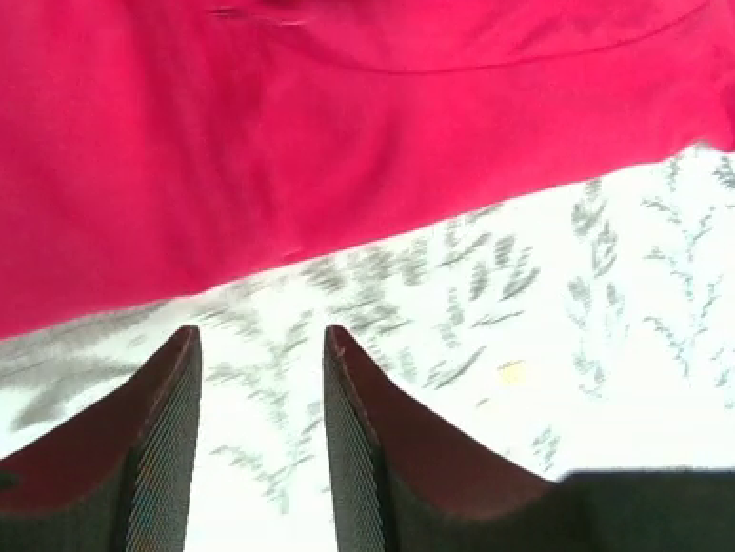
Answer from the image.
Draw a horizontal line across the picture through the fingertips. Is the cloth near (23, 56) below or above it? Above
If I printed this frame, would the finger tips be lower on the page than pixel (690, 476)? No
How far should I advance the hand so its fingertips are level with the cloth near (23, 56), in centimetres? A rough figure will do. Roughly 11 centimetres
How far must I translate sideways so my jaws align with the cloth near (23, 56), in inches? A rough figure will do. Left by 3 inches
